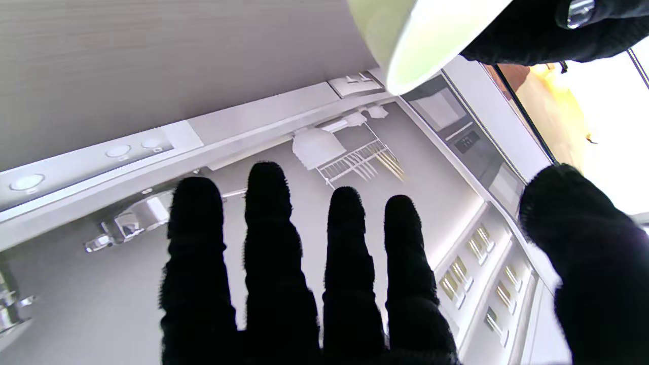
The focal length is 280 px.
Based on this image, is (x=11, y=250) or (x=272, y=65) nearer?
(x=11, y=250)

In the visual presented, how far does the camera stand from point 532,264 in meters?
0.77

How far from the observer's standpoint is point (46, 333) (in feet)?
0.97

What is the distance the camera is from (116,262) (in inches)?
13.73

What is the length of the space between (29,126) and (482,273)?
792 mm

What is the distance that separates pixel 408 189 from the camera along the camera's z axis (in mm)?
623

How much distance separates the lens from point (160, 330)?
0.34m

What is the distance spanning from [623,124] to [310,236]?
4.46 meters

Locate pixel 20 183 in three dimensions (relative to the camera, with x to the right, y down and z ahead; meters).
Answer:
(-0.389, 0.004, 0.340)

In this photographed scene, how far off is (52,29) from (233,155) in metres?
0.28

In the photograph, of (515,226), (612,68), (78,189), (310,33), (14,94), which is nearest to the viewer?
(14,94)

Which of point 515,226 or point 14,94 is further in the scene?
point 515,226

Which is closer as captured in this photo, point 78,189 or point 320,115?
point 78,189

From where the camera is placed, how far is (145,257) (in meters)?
0.36

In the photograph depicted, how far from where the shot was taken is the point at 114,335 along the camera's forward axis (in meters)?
0.32

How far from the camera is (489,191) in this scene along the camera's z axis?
0.83 metres

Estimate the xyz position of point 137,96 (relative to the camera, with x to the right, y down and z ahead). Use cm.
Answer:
(-24.2, -10.5, 34.3)

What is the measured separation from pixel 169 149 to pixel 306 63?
0.947 ft

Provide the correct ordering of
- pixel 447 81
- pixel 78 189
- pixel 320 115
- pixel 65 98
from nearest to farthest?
pixel 65 98 → pixel 78 189 → pixel 320 115 → pixel 447 81

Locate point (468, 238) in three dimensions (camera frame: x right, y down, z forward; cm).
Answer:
(32.6, 13.8, 65.6)

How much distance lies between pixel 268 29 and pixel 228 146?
0.20m

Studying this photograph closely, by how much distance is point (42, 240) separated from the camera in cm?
33.0

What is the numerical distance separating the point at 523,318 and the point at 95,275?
0.82 metres
